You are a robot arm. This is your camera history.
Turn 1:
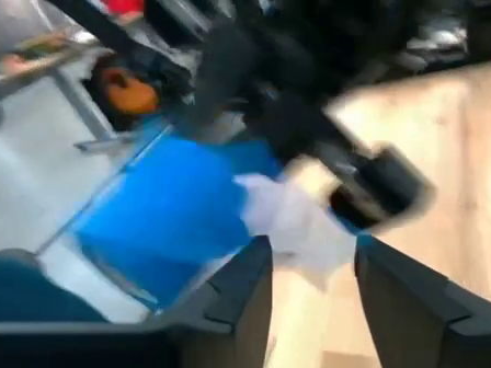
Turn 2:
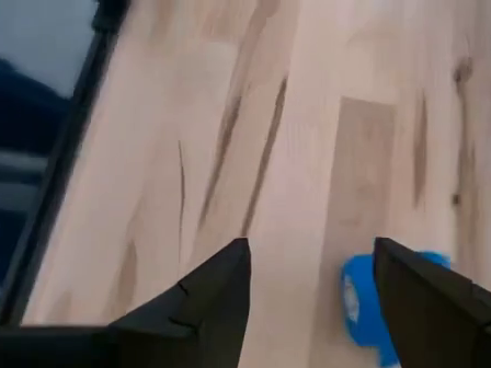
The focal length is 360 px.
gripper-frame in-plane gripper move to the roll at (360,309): Right by 3.4 cm / down by 7.6 cm.
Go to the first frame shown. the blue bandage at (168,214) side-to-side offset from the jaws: Left by 5.7 cm.
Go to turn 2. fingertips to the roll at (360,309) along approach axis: 7.0 cm.
